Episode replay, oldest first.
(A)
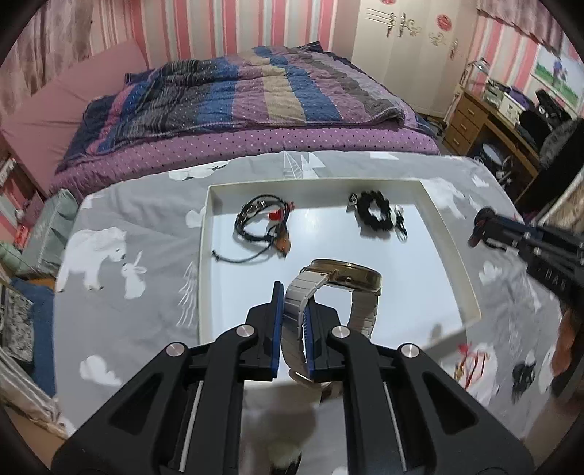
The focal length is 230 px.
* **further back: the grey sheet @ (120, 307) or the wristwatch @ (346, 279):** the grey sheet
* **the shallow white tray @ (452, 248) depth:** 27 cm
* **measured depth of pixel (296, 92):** 105 cm
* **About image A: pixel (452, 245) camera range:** 27 cm
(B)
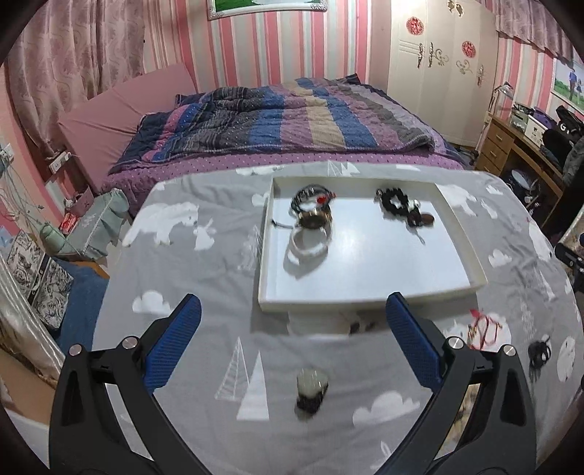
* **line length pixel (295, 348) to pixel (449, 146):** 143 cm
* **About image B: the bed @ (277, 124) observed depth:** 122 cm
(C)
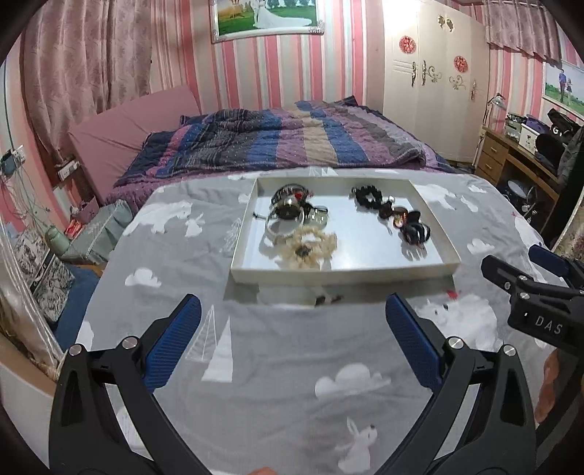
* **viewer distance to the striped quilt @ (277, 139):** 138 cm
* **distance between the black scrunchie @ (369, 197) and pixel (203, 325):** 38 cm
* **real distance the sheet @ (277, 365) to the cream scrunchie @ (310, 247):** 17 cm
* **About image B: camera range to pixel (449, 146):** 106 cm
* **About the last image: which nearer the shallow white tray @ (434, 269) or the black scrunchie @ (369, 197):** the shallow white tray
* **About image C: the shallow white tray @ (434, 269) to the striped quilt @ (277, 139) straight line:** 133 cm
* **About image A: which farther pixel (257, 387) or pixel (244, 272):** pixel (244, 272)
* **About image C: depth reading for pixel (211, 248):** 35 cm
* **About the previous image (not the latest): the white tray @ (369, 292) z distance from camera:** 28 cm
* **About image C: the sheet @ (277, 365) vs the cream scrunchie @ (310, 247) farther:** the cream scrunchie
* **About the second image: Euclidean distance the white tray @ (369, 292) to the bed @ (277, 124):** 119 cm
